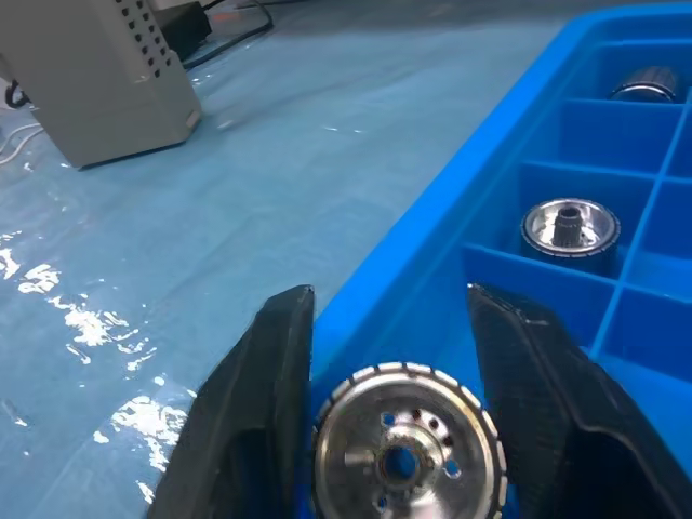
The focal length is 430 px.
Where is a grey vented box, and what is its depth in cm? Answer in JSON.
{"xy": [96, 76], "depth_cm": 35.4}
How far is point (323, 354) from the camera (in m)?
0.102
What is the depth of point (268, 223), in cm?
25.4
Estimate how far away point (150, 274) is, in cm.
24.7
